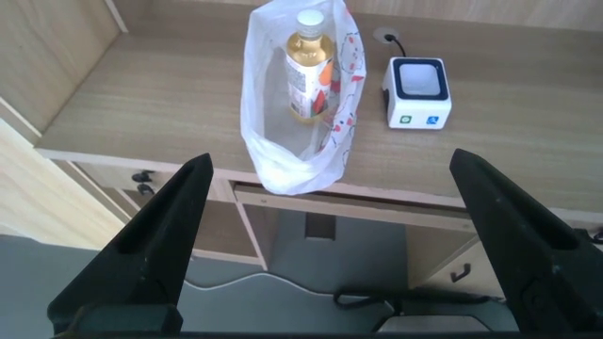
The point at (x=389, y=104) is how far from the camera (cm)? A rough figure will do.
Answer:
52 centimetres
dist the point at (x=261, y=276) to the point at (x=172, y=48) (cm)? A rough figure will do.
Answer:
76 centimetres
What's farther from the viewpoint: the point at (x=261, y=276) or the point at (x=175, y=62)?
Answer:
The point at (x=261, y=276)
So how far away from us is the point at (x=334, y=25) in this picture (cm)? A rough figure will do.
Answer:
55 centimetres
